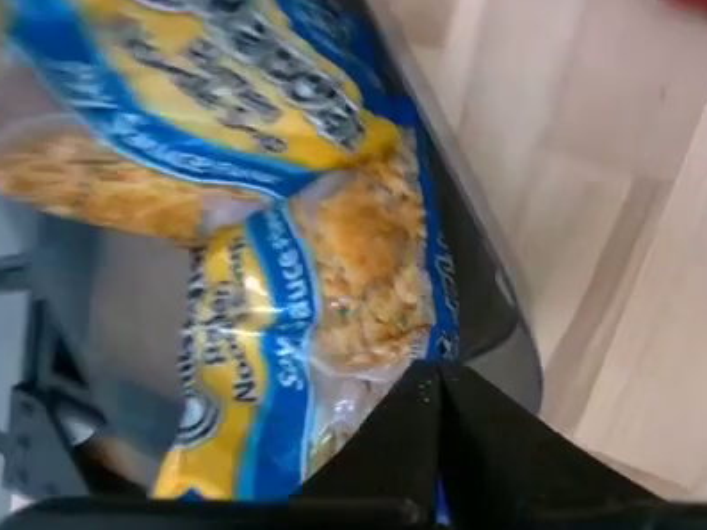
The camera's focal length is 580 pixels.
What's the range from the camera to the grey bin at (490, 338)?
22.8 centimeters
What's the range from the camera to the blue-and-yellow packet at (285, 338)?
19.3 centimeters
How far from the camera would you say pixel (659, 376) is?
20.7 centimeters
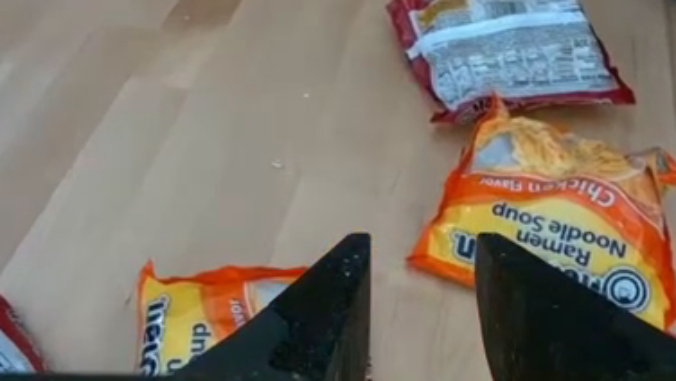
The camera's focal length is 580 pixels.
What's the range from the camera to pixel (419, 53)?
39.2 centimeters
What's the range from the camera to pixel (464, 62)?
37.7 centimeters
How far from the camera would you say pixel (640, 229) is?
29.4 centimeters
